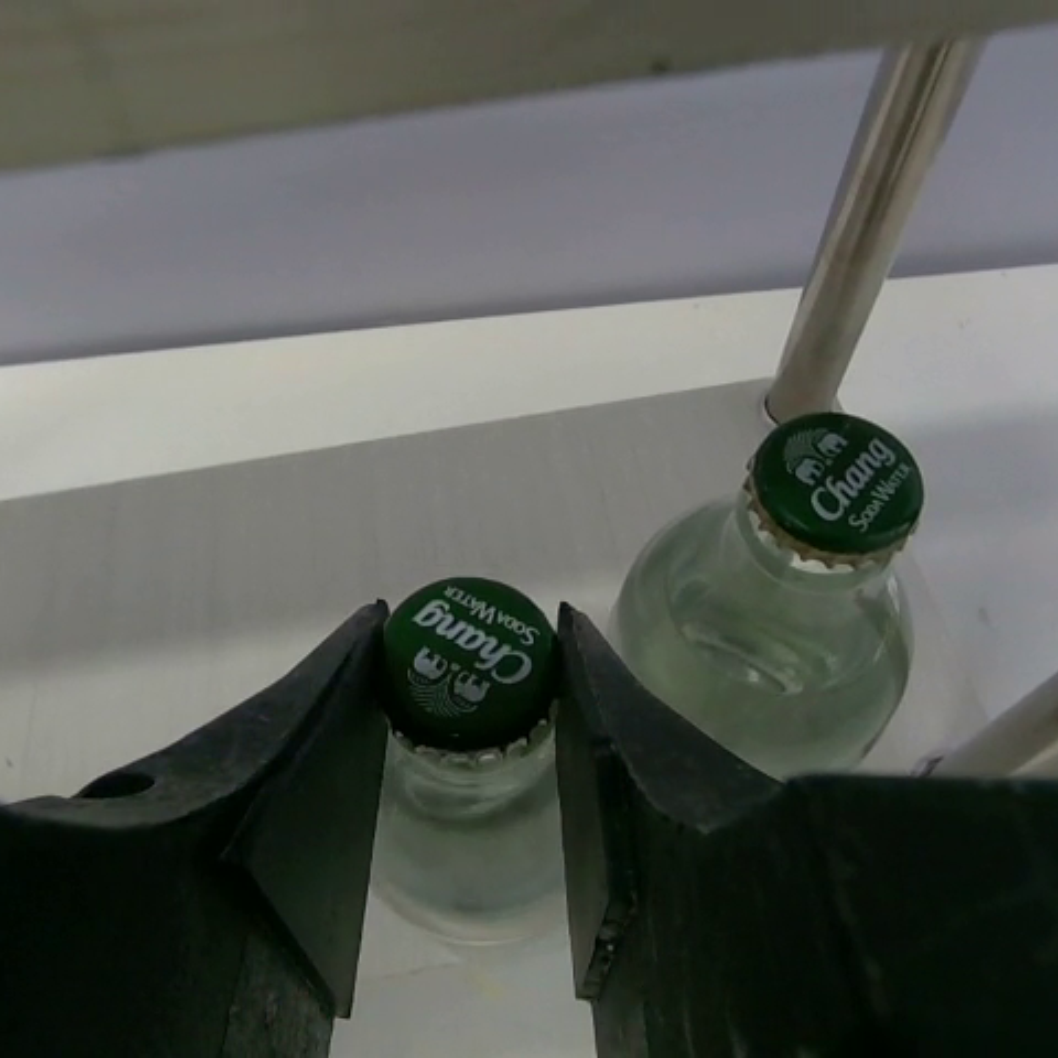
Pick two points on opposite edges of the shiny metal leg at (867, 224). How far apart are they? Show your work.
True size ≈ 2.1 cm
Endpoints: (832, 210), (897, 237)
Apparent size = √((897 - 832)² + (237 - 210)²) = 70 px
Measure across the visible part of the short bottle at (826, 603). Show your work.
True size ≈ 5.2 cm
Endpoints: (696, 509), (909, 664)
Apparent size = √((909 - 696)² + (664 - 509)²) = 263 px
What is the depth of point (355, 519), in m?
0.335
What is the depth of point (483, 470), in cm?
34.4
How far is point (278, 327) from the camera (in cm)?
46.7
